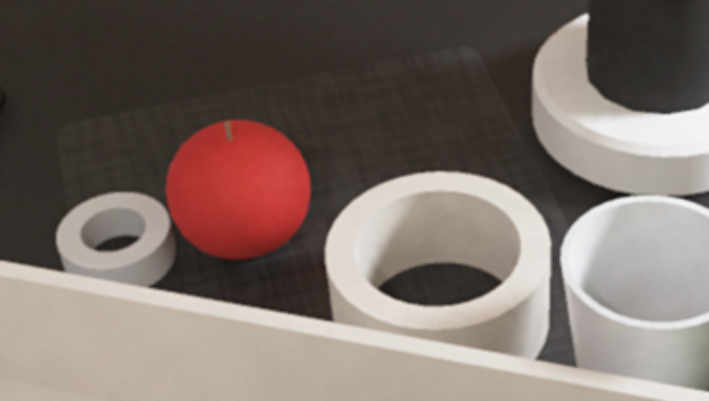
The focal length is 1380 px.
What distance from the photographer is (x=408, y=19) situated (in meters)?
0.845

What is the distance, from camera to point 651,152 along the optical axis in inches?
27.12

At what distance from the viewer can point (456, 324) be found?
59.1 cm

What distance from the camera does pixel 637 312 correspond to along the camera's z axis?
0.614 metres

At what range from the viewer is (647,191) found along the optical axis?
2.314 ft

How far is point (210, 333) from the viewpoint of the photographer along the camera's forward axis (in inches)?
22.75

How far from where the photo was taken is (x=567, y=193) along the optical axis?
71.8 cm

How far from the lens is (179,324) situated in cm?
58.1

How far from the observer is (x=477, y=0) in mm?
855
